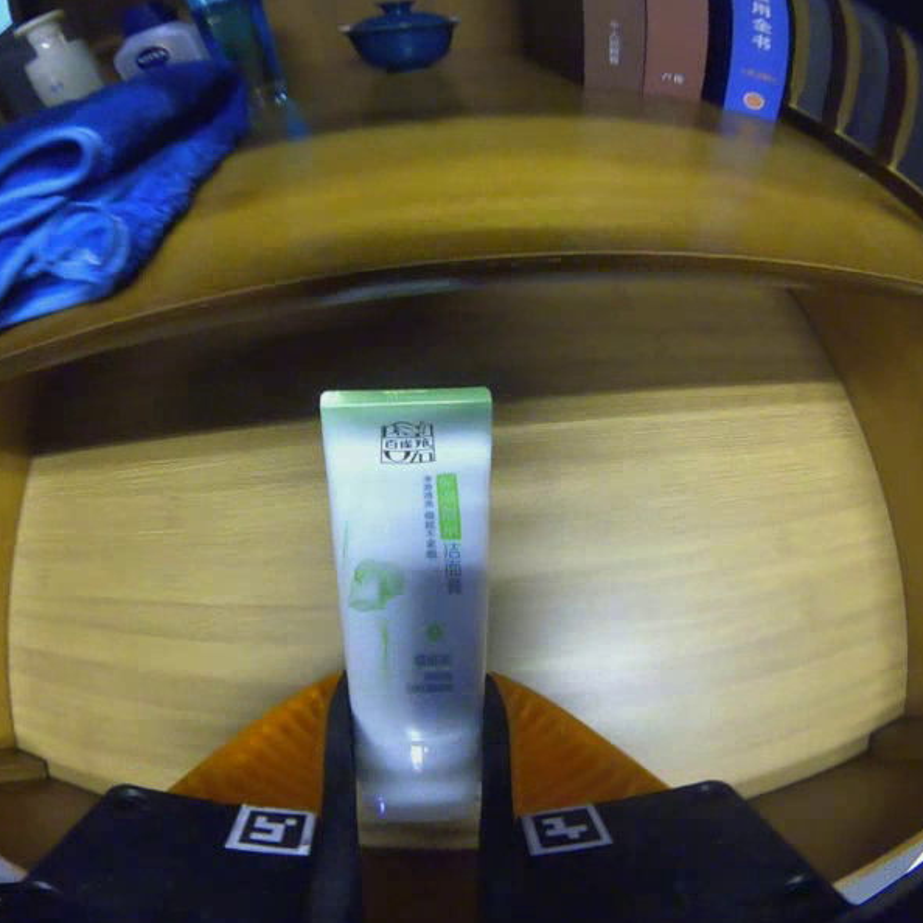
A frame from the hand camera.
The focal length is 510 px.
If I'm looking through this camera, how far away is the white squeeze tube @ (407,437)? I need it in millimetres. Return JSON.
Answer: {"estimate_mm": 102}
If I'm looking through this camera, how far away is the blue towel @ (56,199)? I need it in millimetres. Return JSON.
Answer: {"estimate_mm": 106}
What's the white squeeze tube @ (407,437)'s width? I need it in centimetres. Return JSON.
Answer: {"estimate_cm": 3.3}
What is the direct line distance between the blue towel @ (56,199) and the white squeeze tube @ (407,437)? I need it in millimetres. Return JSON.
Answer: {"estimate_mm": 149}
